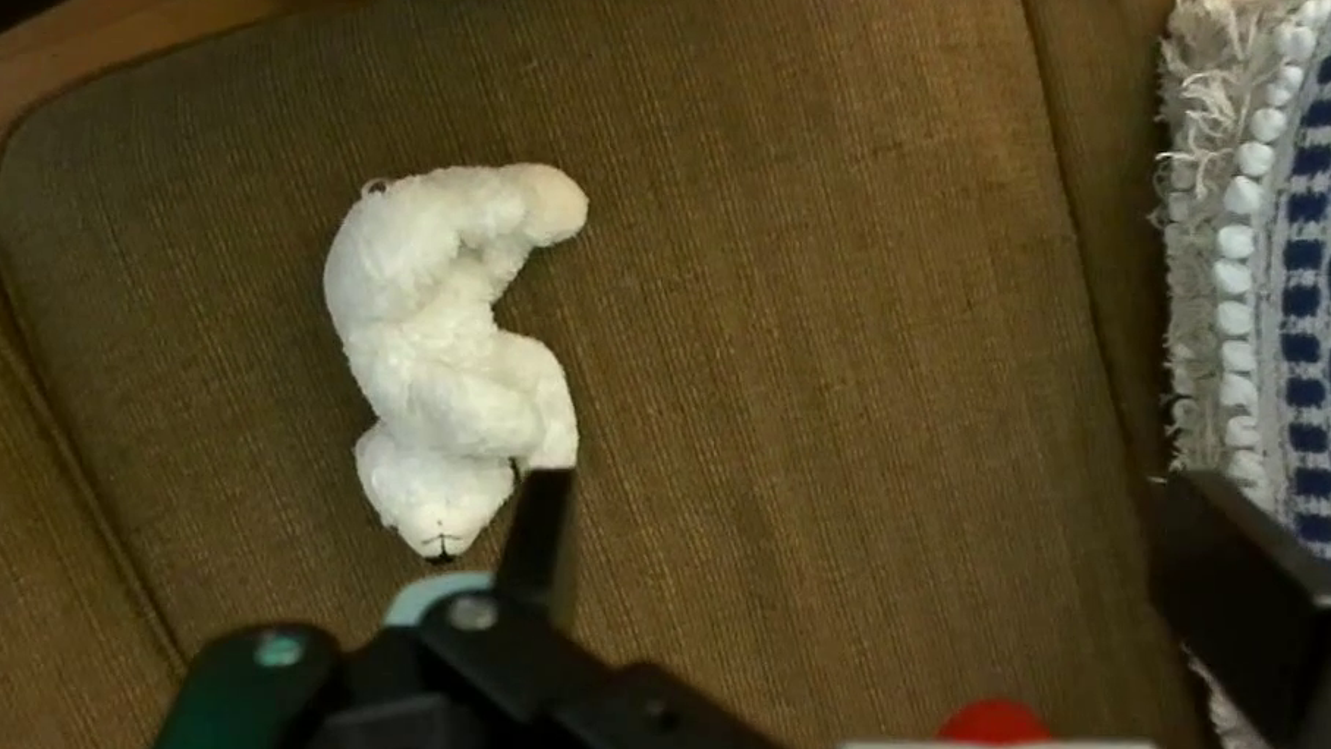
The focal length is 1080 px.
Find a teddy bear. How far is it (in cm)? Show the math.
Position in the image: (424, 359)
Edges: (346, 356), (561, 366)
Size in the image = √((561 - 346)² + (366 - 356)²) = 215 px
Actual size ≈ 10.5 cm
Distance from the camera = focal length · actual size / size in the image = 1080 · 10.5 / 215 = 52.7 cm
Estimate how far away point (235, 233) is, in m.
0.52
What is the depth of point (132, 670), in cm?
53.7
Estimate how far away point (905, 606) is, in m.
0.59
